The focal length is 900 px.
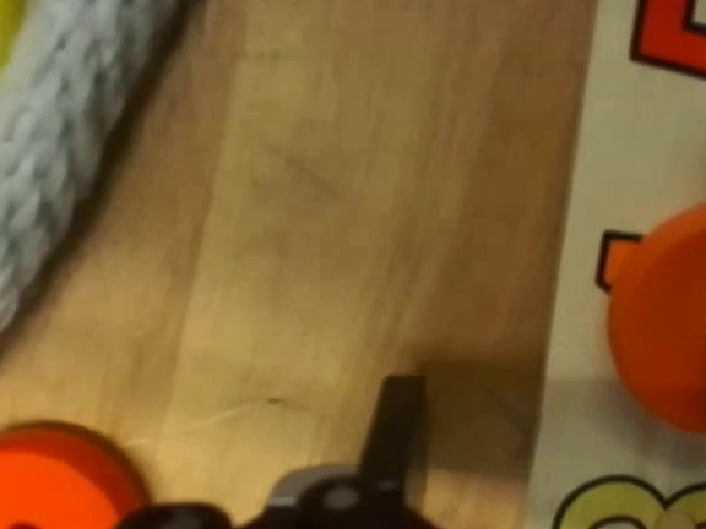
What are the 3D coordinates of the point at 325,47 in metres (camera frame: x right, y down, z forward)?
(-0.004, -0.035, 0.147)

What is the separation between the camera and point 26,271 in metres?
0.156

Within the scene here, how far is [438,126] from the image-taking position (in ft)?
0.485

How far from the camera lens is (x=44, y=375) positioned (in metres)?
0.173

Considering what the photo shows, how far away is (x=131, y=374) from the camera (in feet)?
0.559

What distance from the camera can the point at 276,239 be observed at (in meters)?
0.158

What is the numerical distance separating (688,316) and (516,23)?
5.3 cm

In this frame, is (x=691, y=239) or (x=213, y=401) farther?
(x=213, y=401)

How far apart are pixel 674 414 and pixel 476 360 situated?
3.7 centimetres

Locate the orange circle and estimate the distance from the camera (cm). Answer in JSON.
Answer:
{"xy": [674, 317], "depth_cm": 13.2}

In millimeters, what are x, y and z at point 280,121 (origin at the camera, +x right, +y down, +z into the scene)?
(-11, -23, 152)

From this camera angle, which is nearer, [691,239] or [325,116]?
[691,239]

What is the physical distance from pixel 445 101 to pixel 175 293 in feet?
0.191

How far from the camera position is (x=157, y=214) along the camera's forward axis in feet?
0.526

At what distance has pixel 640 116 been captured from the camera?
131 millimetres

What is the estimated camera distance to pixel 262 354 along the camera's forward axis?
165 millimetres

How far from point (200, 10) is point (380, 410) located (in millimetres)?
69

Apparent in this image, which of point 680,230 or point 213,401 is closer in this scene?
point 680,230
